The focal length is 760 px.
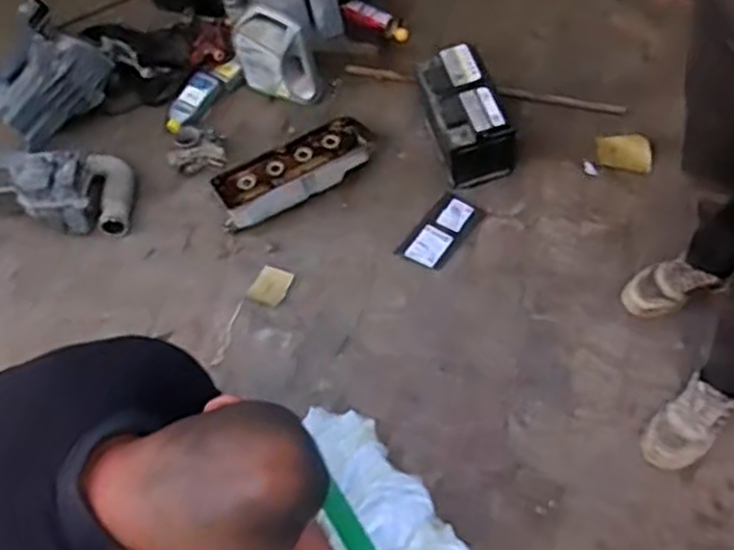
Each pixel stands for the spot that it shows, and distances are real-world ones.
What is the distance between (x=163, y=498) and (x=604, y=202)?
4.239 feet

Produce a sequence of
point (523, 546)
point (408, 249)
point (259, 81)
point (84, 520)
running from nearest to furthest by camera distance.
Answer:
point (84, 520)
point (523, 546)
point (408, 249)
point (259, 81)

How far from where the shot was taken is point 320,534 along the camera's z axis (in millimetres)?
1299

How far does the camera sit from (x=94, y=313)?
1812 millimetres

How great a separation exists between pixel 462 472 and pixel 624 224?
2.236 feet

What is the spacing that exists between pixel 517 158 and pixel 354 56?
57.5cm

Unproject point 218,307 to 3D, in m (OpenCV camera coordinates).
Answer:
(-0.341, 0.074, 1.781)

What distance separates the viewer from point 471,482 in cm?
147.8

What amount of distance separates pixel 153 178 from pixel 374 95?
624 mm

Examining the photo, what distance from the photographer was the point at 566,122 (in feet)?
6.09

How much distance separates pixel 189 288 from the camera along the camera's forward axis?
71.64 inches

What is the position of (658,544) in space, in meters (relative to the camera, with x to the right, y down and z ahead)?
(0.526, 0.485, 1.351)

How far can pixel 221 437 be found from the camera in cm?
79.2

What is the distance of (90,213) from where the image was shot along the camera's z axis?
1.88m

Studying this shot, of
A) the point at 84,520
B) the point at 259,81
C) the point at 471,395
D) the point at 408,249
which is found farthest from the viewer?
the point at 259,81

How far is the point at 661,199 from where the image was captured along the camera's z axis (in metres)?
1.72

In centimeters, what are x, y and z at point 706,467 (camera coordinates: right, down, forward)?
(63.6, 36.1, 139.5)

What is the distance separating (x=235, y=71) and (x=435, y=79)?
2.067ft

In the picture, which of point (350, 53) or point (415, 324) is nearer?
point (415, 324)

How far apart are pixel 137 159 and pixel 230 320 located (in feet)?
1.84

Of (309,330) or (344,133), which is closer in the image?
(309,330)

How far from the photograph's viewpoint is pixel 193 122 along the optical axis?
6.588ft

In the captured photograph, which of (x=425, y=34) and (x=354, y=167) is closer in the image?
(x=354, y=167)
